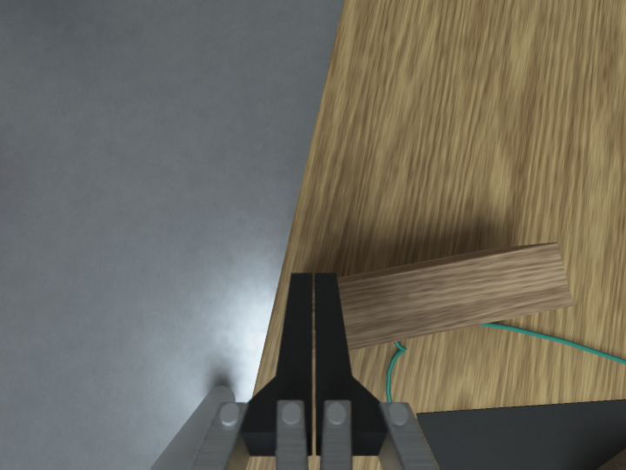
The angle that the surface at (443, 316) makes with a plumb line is 90 degrees.
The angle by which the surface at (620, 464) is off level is 90 degrees.
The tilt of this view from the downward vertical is 6 degrees.
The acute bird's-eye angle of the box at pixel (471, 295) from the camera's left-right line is 11 degrees.
